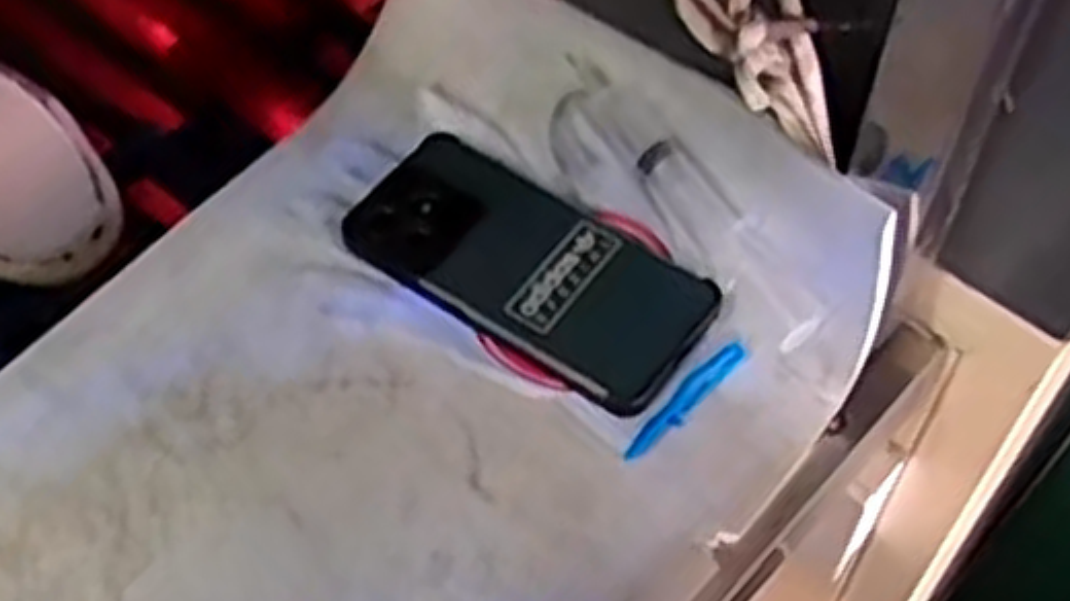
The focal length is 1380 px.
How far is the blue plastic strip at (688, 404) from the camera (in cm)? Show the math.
Opposite edges: (740, 341), (626, 459)
Real size across the view ≈ 7.2 cm
Size in pixels = √((740 − 626)² + (459 − 341)²) = 164 px
Depth = focal length × real size / size in pixels = 1380 × 7.2 / 164 = 60.6 cm
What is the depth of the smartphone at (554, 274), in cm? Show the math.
Opposite edges: (382, 179), (684, 361)
Real size across the view ≈ 15.9 cm
Size in pixels = √((684 − 382)² + (361 − 179)²) = 353 px
Depth = focal length × real size / size in pixels = 1380 × 15.9 / 353 = 62.2 cm
